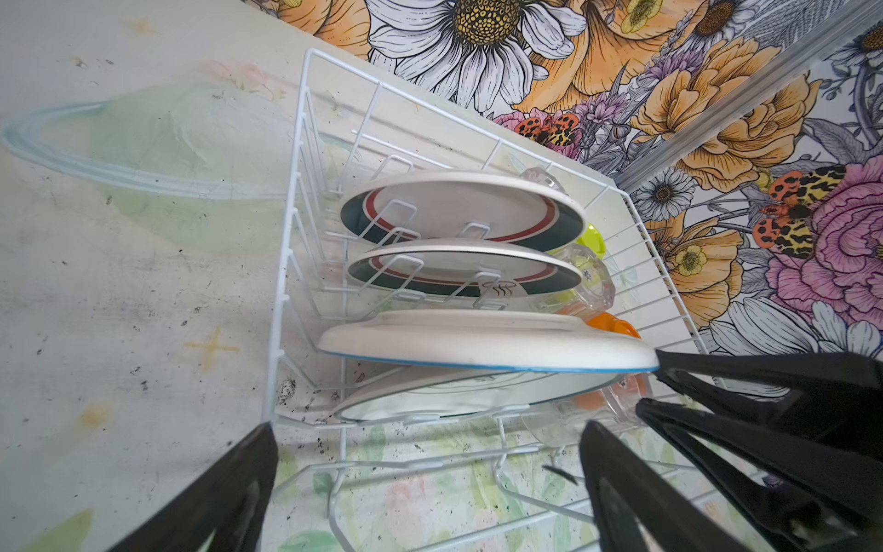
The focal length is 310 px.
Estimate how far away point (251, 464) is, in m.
0.079
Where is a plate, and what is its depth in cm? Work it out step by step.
Location: (544, 215)
Edge pixels: (339, 203), (583, 214)
Span in pixels = √((583 - 339)² + (214 - 203)²) = 244 px
Actual span ≈ 16.7 cm
Distance from the camera = focal length · actual span / span in pixels = 310 · 16.7 / 244 = 21.2 cm
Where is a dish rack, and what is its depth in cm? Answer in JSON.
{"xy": [351, 152], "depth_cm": 38.1}
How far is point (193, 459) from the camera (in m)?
0.193
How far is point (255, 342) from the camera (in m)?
0.236
